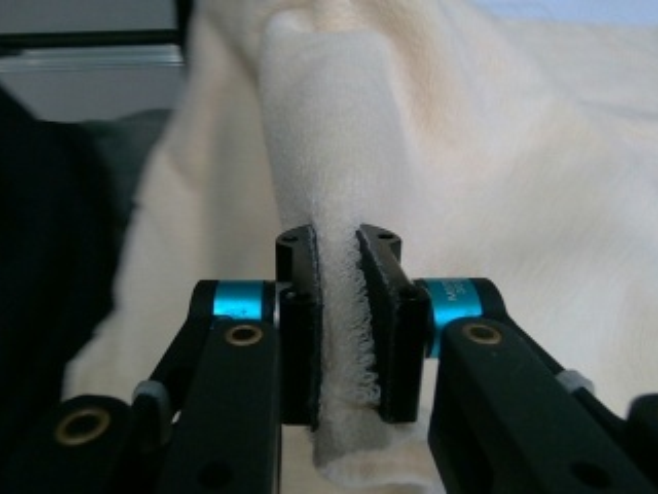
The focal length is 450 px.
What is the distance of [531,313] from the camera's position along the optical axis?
202 millimetres

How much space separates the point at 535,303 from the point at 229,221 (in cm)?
14.8

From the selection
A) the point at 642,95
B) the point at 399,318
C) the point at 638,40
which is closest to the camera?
the point at 399,318

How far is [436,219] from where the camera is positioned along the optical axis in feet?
0.689

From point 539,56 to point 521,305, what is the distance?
0.206 metres

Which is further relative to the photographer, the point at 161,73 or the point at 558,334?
the point at 161,73

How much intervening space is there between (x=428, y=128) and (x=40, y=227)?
0.219m

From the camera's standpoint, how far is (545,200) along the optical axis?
23.0cm

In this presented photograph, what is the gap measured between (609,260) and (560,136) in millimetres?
74

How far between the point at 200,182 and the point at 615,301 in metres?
0.207

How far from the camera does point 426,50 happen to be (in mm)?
213

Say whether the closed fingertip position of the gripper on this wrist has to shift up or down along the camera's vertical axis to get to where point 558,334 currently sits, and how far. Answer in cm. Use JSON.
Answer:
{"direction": "down", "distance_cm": 3.1}

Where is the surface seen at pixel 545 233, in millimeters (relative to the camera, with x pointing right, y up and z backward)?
(102, 6, -221)

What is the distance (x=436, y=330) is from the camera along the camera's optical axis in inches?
3.16

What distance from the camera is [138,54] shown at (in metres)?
1.270

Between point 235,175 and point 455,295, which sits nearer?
point 455,295

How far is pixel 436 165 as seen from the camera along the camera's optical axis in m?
0.218

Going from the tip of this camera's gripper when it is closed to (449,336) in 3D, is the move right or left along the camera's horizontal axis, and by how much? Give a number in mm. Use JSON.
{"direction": "right", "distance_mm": 20}

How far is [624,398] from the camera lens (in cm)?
19.3

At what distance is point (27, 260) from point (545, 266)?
26.2 cm

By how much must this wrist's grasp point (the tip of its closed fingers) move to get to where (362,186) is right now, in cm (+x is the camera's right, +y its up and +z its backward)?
(1.1, 2.2, -0.8)

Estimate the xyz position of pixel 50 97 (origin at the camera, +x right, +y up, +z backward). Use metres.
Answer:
(-0.769, 0.412, -1.160)

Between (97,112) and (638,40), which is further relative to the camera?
(97,112)

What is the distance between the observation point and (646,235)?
228 mm

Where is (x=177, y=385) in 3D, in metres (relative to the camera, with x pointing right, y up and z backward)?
(-0.023, -0.021, -0.066)

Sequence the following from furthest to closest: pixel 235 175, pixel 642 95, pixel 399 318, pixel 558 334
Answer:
pixel 642 95, pixel 235 175, pixel 558 334, pixel 399 318

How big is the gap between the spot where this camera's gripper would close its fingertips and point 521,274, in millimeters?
131
